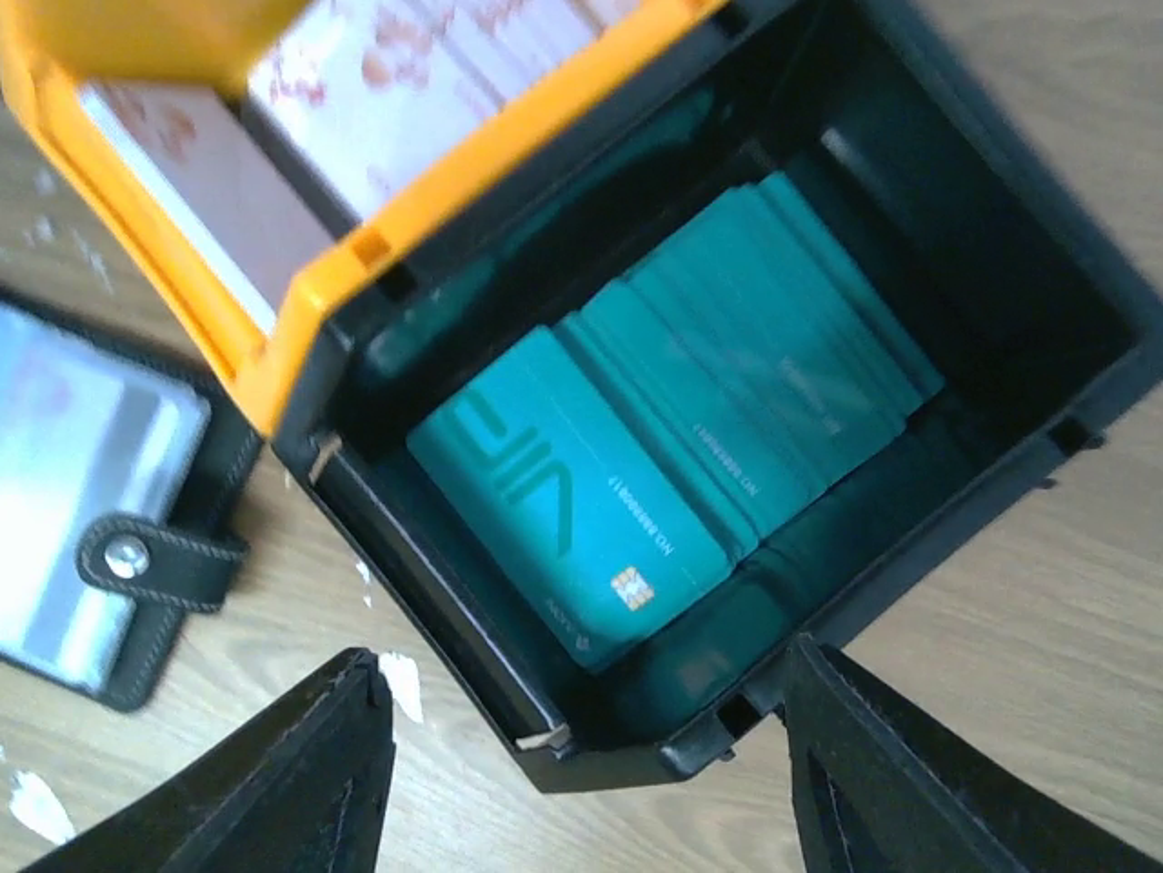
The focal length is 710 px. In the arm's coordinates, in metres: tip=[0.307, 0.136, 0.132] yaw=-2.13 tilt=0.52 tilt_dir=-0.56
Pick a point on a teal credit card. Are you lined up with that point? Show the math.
Teal credit card: pixel (567, 501)
Going straight down, the gripper lands at: (588, 576)
Offset right in the picture ≈ -0.006 m
Offset up in the picture ≈ 0.021 m
Picture right, in the arm's axes = (cos(yaw), sin(yaw)) = (cos(-2.13), sin(-2.13)) = (-0.531, -0.848)
Picture up, in the arm's axes = (-sin(yaw), cos(yaw)) = (0.848, -0.531)
Move = offset right × picture right + offset up × picture up = -0.006 × (-0.531, -0.848) + 0.021 × (0.848, -0.531) = (0.021, -0.006) m
New position = tip + move = (0.307, 0.136) + (0.021, -0.006) = (0.328, 0.130) m
Length of the move = √(0.021² + (-0.006)²) = 0.022 m
Lined up (within 0.02 m)? 0.022 ≥ 0.02, so no
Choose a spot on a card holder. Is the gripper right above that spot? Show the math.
Card holder: pixel (175, 564)
Going straight down, the gripper lands at: (588, 576)
Offset right in the picture ≈ -0.115 m
Offset up in the picture ≈ 0.005 m
Picture right, in the arm's axes = (cos(yaw), sin(yaw)) = (cos(-2.13), sin(-2.13)) = (-0.531, -0.848)
Picture up, in the arm's axes = (-sin(yaw), cos(yaw)) = (0.848, -0.531)
Move = offset right × picture right + offset up × picture up = -0.115 × (-0.531, -0.848) + 0.005 × (0.848, -0.531) = (0.065, 0.095) m
New position = tip + move = (0.307, 0.136) + (0.065, 0.095) = (0.372, 0.231) m
Length of the move = √(0.065² + 0.095²) = 0.115 m
Lined up (within 0.02 m)? 0.115 ≥ 0.02, so no
